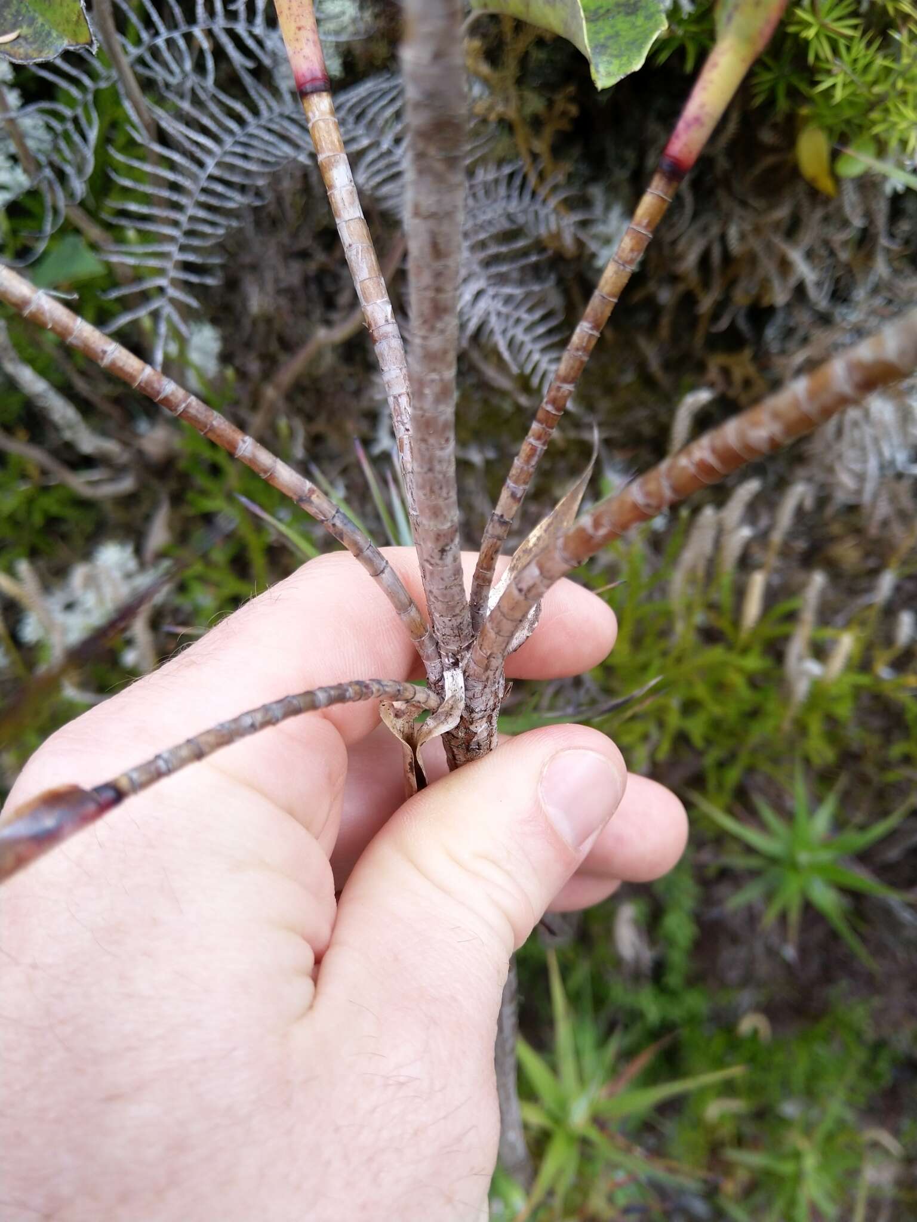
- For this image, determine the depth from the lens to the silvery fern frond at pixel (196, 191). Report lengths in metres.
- Around 0.26 metres
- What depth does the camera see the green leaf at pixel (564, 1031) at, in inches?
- Around 14 inches
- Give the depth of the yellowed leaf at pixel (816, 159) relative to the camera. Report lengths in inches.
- Around 10 inches
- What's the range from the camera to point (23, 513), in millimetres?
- Around 332 millimetres
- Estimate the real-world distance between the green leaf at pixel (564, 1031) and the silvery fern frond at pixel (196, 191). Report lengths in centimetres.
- Around 31 centimetres
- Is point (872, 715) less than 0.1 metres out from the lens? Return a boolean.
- False
